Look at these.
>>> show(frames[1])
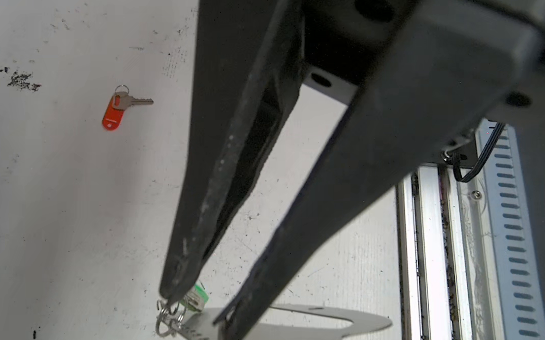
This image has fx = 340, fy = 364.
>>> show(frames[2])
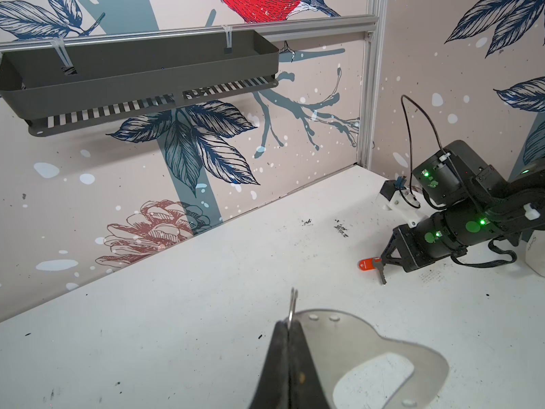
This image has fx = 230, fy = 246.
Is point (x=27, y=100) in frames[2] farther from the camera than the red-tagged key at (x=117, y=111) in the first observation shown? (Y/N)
N
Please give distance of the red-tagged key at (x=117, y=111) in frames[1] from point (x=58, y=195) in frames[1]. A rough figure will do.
12 centimeters
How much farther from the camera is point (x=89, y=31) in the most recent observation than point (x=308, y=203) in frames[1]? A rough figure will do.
35 centimeters
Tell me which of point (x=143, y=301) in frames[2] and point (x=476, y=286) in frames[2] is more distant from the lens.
point (x=143, y=301) in frames[2]
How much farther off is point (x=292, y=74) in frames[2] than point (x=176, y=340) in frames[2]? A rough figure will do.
21 centimeters
